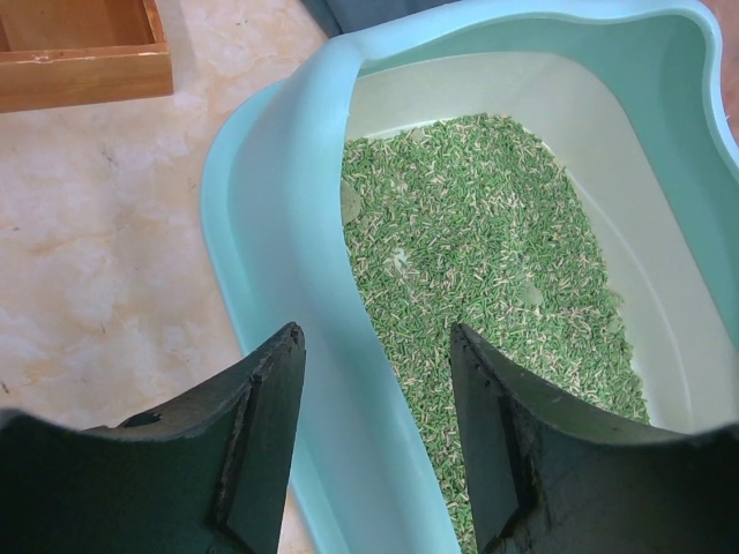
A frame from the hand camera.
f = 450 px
Does the spot at (325,421) lie beyond 0.4 m of the camera?
(1) No
(2) Yes
(1) No
how far away is the spot at (375,304) from the camera in this shot
(1) 0.539 m
(2) 0.324 m
(2) 0.324 m
Looking at this photo, what's the depth of the spot at (576,281)?
(1) 0.553 m
(2) 0.380 m
(2) 0.380 m
